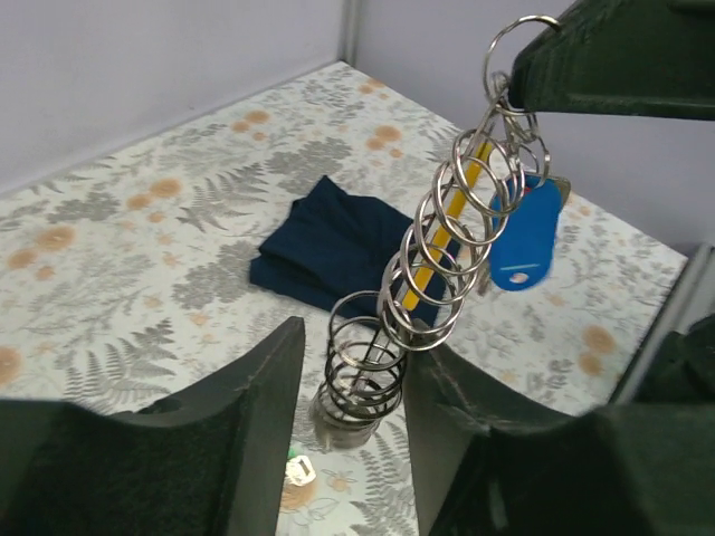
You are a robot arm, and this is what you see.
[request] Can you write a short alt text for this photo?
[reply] A coiled metal wire object stands between dark gripper fingers above a table with a leaf and flower pattern, with a dark blue cloth behind it.
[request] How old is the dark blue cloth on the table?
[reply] Can't tell from the photo.
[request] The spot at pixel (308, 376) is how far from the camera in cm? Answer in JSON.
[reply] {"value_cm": 44.9}
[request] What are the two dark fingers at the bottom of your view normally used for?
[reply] They are normally used for gripping and holding objects.
